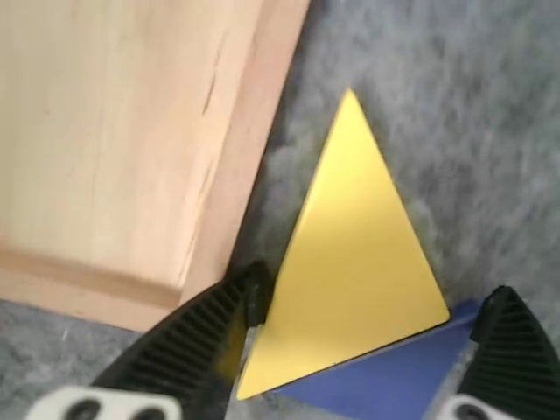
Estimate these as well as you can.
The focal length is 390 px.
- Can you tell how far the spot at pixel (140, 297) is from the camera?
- ~0.116 m.
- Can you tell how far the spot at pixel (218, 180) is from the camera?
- ~0.104 m.
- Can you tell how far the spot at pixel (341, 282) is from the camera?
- ~0.108 m.
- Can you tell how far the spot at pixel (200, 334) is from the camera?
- ~0.092 m.
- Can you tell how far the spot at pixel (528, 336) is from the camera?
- ~0.089 m.
